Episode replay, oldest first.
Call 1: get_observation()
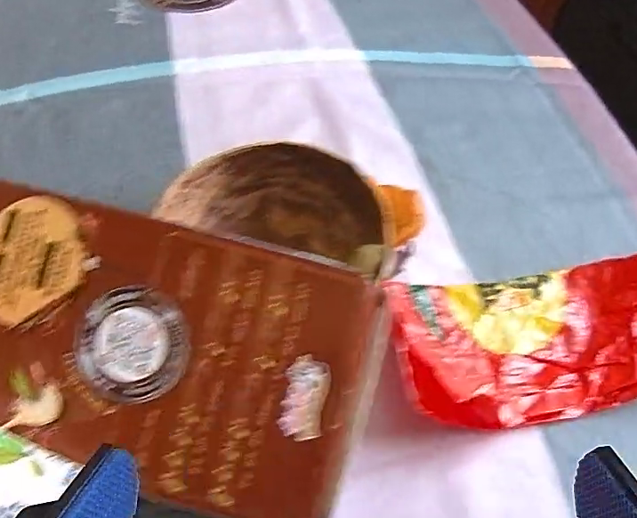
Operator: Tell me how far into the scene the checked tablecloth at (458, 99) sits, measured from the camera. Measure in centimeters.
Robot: 37.1 cm
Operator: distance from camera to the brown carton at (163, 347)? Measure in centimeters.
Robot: 19.4 cm
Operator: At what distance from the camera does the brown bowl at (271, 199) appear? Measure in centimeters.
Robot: 26.8 cm
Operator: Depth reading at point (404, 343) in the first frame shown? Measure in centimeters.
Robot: 22.9 cm
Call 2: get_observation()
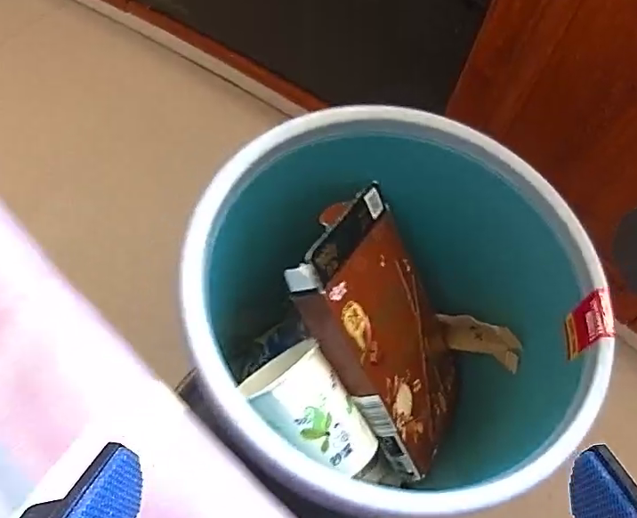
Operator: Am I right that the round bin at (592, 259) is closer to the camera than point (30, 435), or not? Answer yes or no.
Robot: no
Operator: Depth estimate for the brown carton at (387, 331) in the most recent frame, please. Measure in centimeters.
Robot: 36.1 cm
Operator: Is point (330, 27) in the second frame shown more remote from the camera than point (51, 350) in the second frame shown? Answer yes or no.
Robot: yes
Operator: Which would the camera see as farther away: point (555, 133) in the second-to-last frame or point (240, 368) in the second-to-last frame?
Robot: point (555, 133) in the second-to-last frame
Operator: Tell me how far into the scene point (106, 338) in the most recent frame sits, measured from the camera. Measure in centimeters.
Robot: 19.0 cm
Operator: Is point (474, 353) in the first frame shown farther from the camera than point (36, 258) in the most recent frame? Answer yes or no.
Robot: yes
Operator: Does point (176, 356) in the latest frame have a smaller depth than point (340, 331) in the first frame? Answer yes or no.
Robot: no
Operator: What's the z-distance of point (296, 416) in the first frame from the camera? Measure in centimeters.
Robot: 19.1 cm
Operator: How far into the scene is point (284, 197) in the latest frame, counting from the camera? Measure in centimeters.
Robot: 34.0 cm
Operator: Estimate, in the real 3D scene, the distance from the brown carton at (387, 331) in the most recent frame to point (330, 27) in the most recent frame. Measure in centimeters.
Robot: 46.7 cm
